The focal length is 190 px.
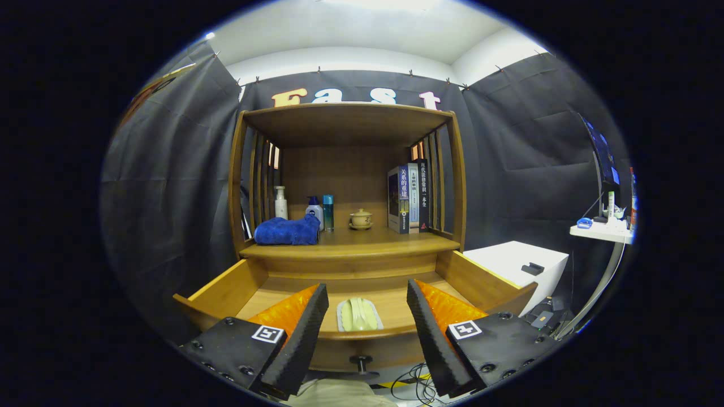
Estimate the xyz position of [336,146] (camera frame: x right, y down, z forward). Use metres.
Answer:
(-0.126, -0.302, 0.707)

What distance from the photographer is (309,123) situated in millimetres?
453

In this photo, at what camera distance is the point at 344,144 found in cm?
69.4

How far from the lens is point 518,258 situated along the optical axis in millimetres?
544

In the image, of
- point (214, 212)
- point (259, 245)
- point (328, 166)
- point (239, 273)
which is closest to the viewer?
point (239, 273)

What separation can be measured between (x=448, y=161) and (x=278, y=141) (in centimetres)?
86.8

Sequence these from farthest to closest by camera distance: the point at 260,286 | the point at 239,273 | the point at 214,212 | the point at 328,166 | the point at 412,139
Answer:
the point at 214,212 → the point at 328,166 → the point at 412,139 → the point at 260,286 → the point at 239,273

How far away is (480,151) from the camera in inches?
45.92

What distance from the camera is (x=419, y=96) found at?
1108 mm

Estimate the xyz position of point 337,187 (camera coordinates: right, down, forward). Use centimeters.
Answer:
(-11.9, -10.9, 72.6)

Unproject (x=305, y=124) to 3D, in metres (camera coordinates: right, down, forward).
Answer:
(-0.177, -0.287, 0.459)

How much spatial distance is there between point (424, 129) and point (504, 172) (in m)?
0.926

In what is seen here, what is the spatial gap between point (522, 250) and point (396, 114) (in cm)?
84.6

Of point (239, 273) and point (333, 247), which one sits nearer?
point (239, 273)

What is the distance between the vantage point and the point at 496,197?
1.084 m

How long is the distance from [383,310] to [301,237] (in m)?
0.278

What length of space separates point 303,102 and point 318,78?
12.04 inches

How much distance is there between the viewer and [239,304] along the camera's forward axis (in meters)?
0.268

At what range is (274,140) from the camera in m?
0.551

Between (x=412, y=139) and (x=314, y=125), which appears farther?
(x=412, y=139)

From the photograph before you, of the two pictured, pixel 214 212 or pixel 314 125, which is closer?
pixel 314 125

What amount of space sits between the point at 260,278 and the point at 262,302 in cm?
9.9

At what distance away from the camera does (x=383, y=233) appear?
0.603 m
